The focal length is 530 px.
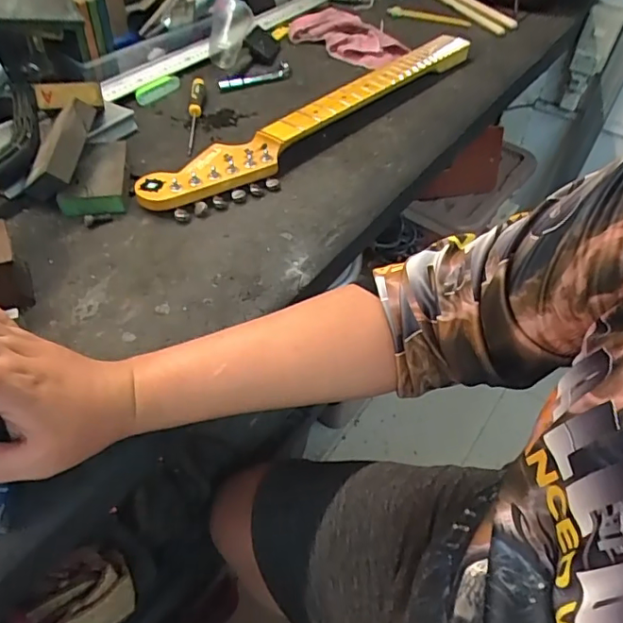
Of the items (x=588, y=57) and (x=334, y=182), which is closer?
(x=334, y=182)

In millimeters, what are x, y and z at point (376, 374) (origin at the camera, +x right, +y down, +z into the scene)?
(52, 50, 419)

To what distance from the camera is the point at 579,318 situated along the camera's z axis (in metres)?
0.32

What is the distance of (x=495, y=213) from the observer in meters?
1.28

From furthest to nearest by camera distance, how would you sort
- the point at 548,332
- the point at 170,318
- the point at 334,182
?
the point at 334,182 > the point at 170,318 > the point at 548,332

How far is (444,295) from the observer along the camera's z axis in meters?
0.39

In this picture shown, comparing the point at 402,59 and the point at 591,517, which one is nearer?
the point at 591,517

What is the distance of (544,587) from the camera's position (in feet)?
0.99

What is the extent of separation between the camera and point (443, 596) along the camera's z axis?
0.39 meters

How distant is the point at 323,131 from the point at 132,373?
44.7 centimetres

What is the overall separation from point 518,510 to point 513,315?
0.12 m

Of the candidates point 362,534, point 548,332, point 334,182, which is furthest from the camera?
point 334,182

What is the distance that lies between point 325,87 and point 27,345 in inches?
28.06

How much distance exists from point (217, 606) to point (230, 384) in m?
0.77

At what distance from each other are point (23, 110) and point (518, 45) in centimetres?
86.8

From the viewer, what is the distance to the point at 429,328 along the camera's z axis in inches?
16.06

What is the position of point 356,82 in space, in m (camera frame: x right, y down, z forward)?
(0.065, -0.334, 0.766)

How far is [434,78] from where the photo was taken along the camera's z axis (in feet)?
2.81

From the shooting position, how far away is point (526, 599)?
0.30 meters

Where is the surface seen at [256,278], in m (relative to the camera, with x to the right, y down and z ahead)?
(-0.056, -0.033, 0.532)

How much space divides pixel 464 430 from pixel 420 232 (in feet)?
1.59

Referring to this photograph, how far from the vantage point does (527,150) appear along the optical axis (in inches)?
54.22

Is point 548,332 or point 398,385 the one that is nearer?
point 548,332
